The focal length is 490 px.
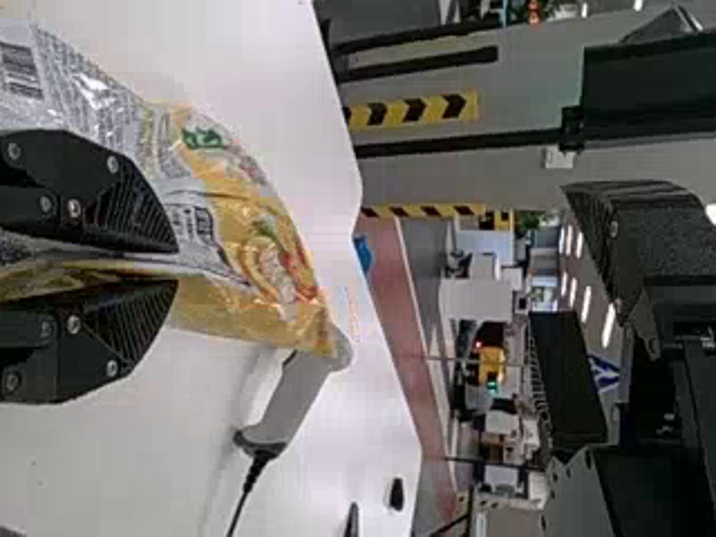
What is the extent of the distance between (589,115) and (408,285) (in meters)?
3.267

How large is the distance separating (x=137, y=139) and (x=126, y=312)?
0.386 ft

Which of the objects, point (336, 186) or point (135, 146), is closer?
point (135, 146)

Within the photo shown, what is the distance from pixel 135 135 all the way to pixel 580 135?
156.2 centimetres

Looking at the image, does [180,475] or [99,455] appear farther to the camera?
[180,475]

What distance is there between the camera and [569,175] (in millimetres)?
2421

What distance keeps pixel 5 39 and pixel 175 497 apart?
0.339 metres

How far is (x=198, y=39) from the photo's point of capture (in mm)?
395

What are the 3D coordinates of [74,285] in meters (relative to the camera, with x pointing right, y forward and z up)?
(-0.118, 0.193, -0.007)

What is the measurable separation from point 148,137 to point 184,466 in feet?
0.882

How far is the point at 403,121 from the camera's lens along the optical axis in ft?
8.055

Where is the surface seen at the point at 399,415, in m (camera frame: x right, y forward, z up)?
(0.100, 1.216, -0.365)

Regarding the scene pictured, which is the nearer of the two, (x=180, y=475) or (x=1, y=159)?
(x=1, y=159)

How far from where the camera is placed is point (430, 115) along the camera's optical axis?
95.09 inches

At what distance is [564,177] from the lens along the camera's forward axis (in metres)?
2.435

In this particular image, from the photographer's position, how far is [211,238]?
248mm

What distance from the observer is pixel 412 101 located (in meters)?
2.427

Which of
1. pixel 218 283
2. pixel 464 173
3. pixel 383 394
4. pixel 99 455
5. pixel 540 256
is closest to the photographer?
pixel 218 283

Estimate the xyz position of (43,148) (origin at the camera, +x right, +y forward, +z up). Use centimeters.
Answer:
(-10.7, 15.6, 4.1)

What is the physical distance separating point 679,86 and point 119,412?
67.74 inches

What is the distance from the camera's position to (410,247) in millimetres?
4844

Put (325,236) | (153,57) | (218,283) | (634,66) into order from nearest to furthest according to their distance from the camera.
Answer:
(218,283)
(153,57)
(325,236)
(634,66)

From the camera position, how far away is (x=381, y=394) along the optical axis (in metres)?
1.038
